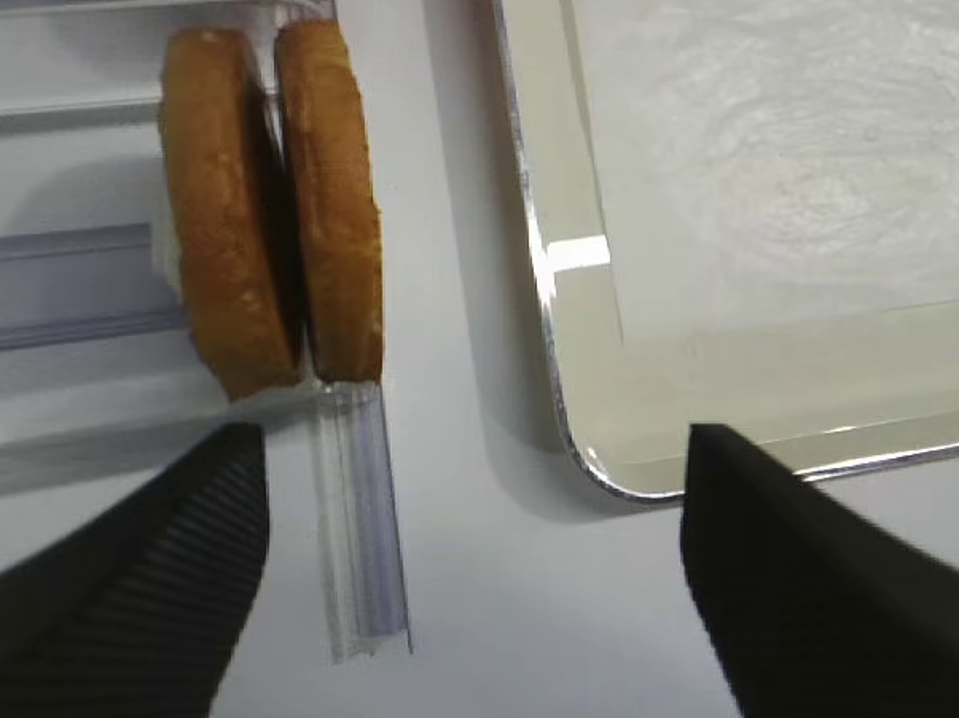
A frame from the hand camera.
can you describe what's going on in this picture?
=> two golden-brown, bread-like rounds stand on edge side by side in a clear plastic holder on a pale surface. to the right is a shiny-rimmed tray with a white sheet lying in it. two dark gripper fingers poke in from the bottom corners.
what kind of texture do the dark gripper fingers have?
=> fine ridges or ribbing
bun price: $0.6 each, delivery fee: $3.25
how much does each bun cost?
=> $0.6 each
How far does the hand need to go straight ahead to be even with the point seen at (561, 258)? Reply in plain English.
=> I'd say 6.3 inches.
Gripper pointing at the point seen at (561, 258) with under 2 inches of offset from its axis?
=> yes
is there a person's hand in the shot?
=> no, there's no hand in view.
